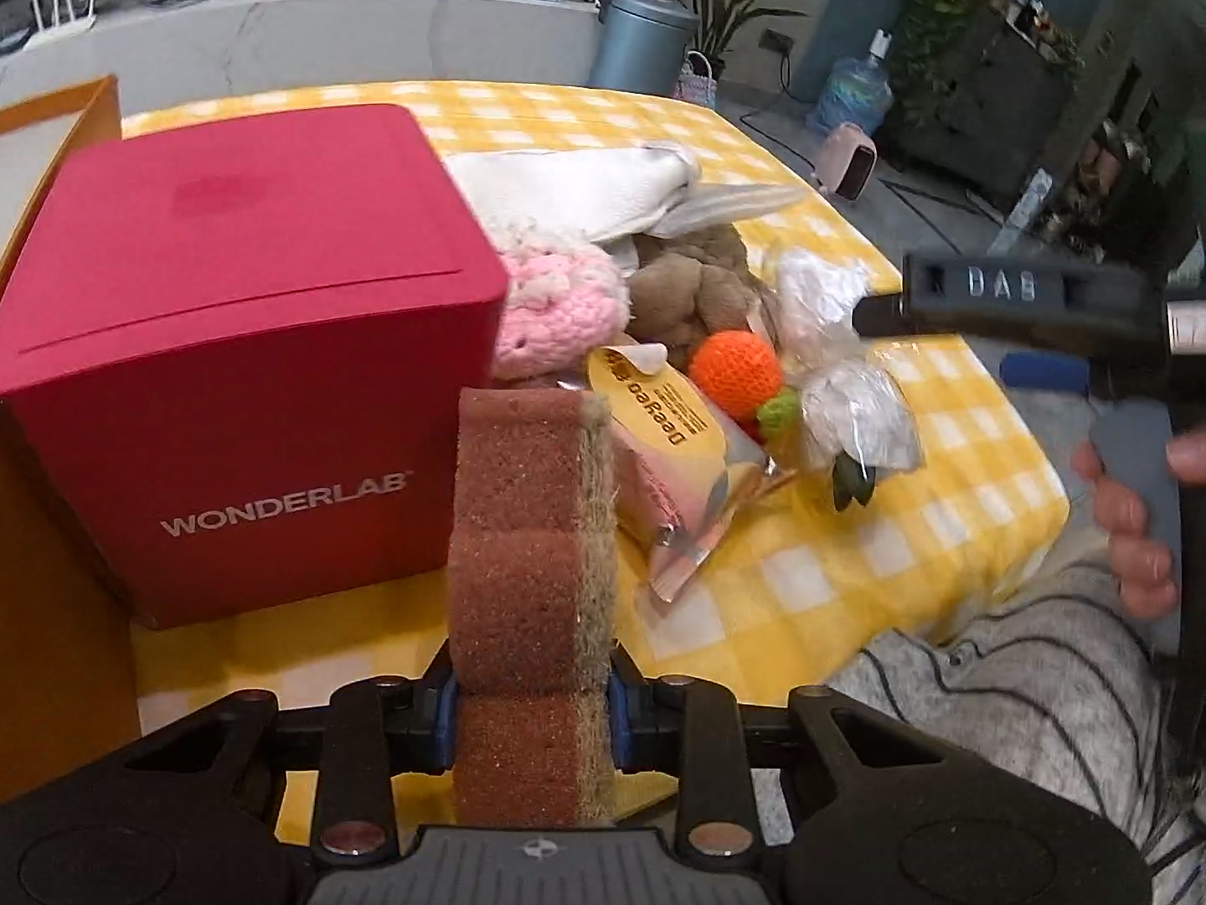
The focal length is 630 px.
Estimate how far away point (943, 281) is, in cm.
14.3
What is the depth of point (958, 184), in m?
2.345
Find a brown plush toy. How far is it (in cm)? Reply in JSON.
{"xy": [692, 289], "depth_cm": 26.7}
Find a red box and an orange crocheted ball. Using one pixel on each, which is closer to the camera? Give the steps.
Red box: pixel (244, 323), depth ~ 11.0 cm
Orange crocheted ball: pixel (738, 369), depth ~ 25.2 cm
Depths: 11.0 < 25.2
Closer: red box
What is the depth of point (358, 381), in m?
0.132
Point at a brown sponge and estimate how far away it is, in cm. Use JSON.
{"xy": [557, 652], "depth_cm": 11.3}
